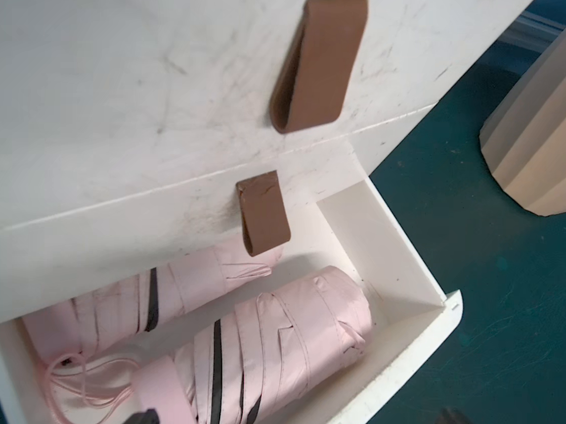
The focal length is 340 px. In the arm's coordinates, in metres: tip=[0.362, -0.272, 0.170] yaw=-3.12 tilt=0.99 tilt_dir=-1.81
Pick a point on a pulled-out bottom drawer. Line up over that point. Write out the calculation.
Pulled-out bottom drawer: at (396, 367)
Going straight down, the gripper lands at: (230, 408)
Gap right in the image ~ 0.091 m
Gap up in the image ~ 0.019 m
Image right, in the arm's axes = (cos(yaw), sin(yaw)) = (cos(-3.12), sin(-3.12)) = (-1.000, -0.022)
Image up, in the arm's axes = (-sin(yaw), cos(yaw)) = (0.022, -1.000)
Move = gap right * image right + gap up * image up = 0.091 * (-1.000, -0.022) + 0.019 * (0.022, -1.000) = (-0.091, -0.021) m
New position = tip + move = (0.362, -0.272) + (-0.091, -0.021) = (0.271, -0.293) m
Distance to move = sqrt((-0.091)**2 + (-0.021)**2) = 0.093 m
Lined up already (within 0.02 m)? 0.093 >= 0.02, so no
